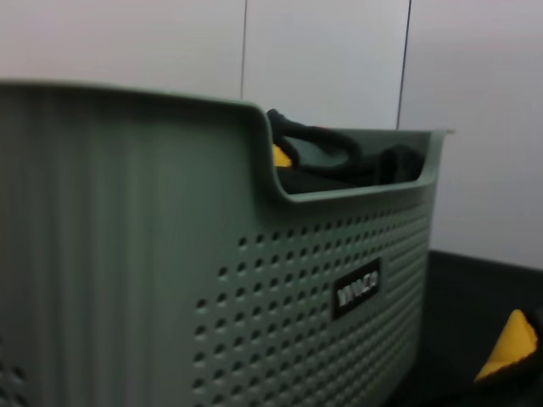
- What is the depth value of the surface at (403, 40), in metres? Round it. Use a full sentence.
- The range from the camera to the surface at (403, 40) is 0.87 metres.
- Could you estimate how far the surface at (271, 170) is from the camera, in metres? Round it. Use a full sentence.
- The camera sees the surface at (271, 170) at a depth of 0.22 metres.
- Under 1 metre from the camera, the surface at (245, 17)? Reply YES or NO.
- YES
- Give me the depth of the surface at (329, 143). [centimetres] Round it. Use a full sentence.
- The camera sees the surface at (329, 143) at a depth of 38 centimetres.
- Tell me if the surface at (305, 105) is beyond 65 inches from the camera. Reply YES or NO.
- NO
